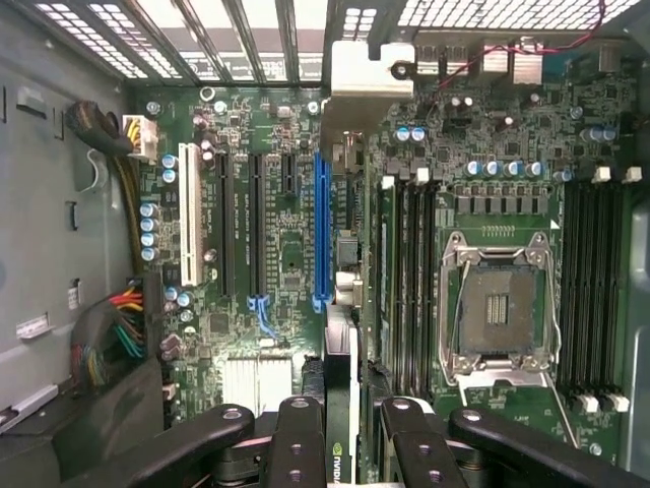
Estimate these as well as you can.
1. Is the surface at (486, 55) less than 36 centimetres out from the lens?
Yes.
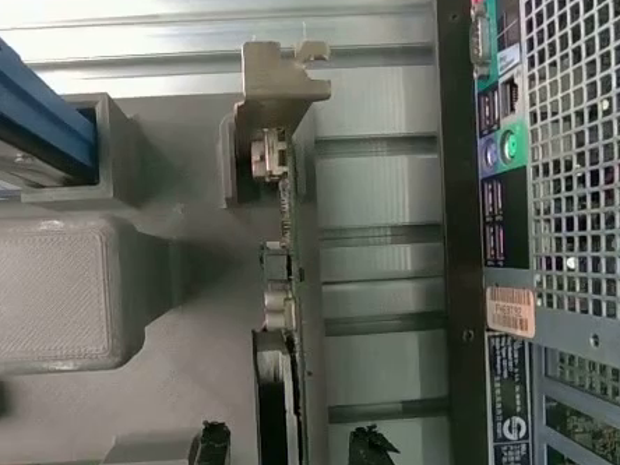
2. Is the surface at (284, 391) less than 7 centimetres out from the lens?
No.
